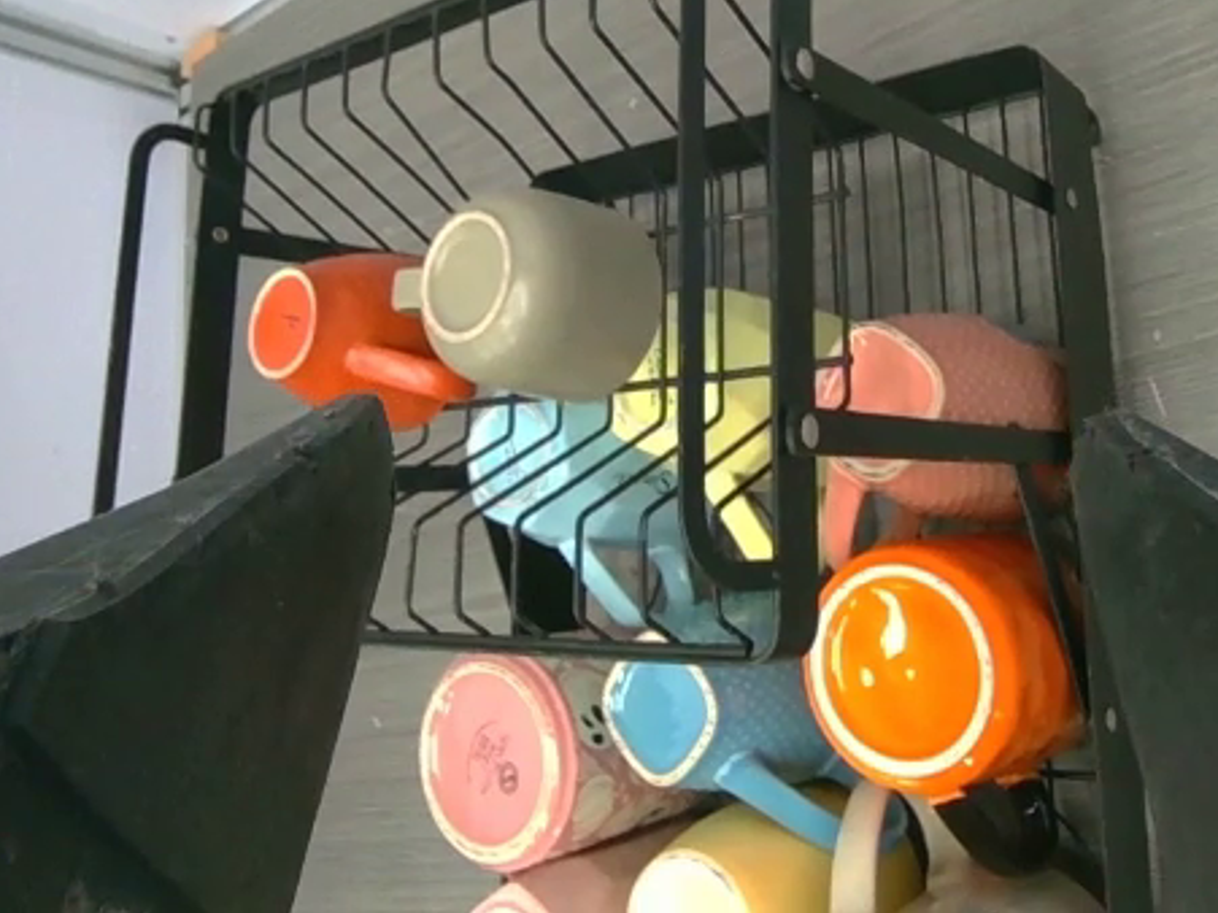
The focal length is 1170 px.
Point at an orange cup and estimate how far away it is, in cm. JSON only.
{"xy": [938, 663], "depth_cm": 38.9}
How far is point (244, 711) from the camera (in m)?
0.105
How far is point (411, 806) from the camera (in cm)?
68.1
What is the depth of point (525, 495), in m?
0.480
